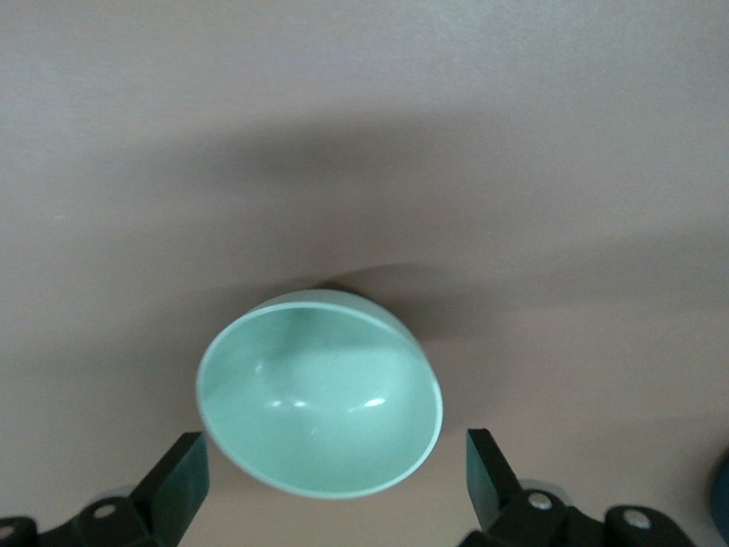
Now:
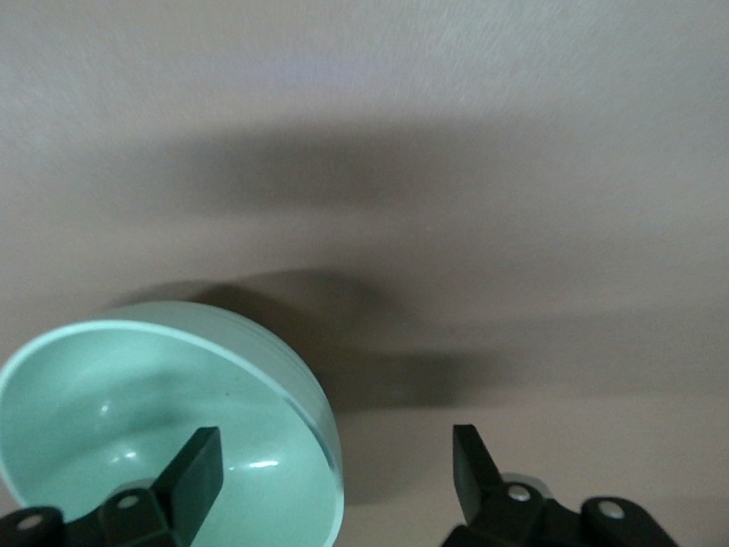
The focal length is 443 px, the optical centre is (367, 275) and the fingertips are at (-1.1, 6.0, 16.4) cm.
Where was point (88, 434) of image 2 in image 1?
[250, 387]
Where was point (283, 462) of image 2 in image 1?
[387, 399]
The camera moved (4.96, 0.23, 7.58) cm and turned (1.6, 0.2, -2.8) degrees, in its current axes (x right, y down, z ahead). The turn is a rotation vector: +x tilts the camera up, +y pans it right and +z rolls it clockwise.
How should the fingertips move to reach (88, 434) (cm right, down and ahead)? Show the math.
In image 1: (250, 387)
Lens distortion: small
Without the rotation = (250, 387) rotated by (-1.6, -0.2, 2.8) degrees = (242, 394)
Shift in x = 242 - 88 = 154 px
Pixels from centre = 242 - 367 = -125 px
Depth = (focal length * move right - pixels from centre * move ahead) / shift = (443 * 4.96 - (-125) * 7.58) / 154 = (2197.28 - (-947.5)) / 154 = 3144.78 / 154 = 20.4 cm
Right of the camera: about -13.0 cm
Down from the camera: about 7.5 cm
From the fingertips = (right, down, depth) - fingertips = (-13.0, 7.5, 20.4) - (-1.1, 6.0, 16.4) = (-11.9, 1.5, 4.0) cm
If I closed now, would that point be between the fingertips? no
